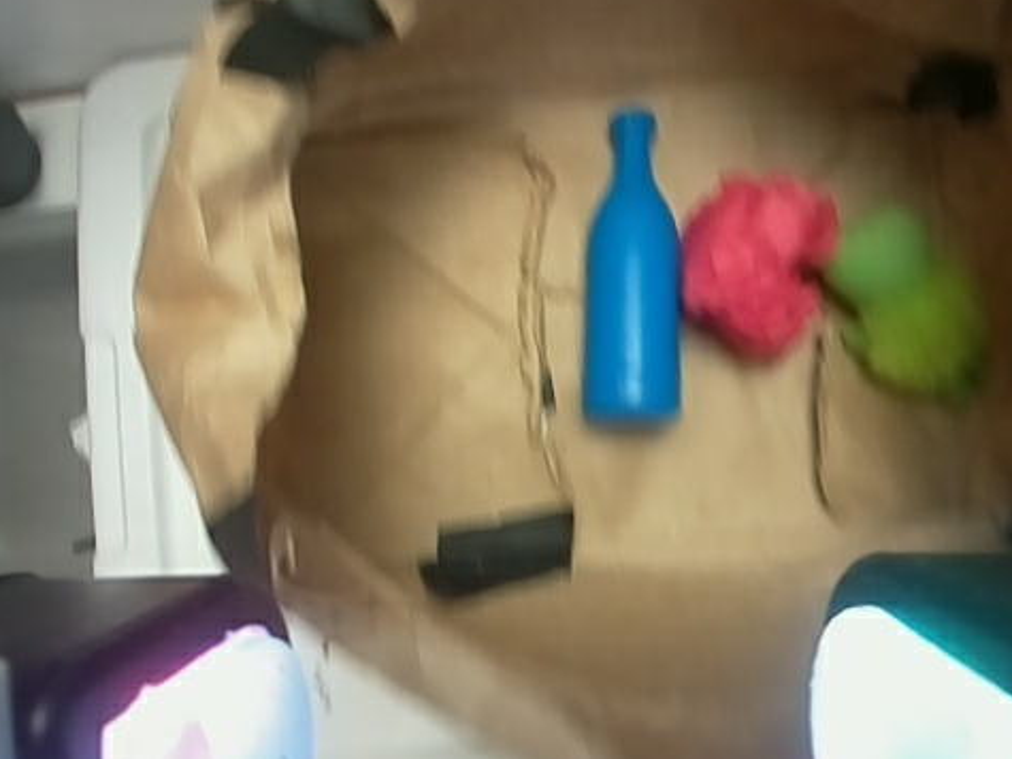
Roughly where is the red paper ball relative to the camera, in centimetres? Use x right, y down, z forward for the axes and give x, y, z.
6.8, -3.5, 21.9
In centimetres, what is the displacement from the camera's optical center to the green fuzzy toy? Use the axes x right, y down, z forward.
12.4, -2.2, 23.0
so where's the blue bottle relative to the camera? x, y, z please, in centimetres, axes x right, y down, z forward.
3.1, -3.0, 23.1
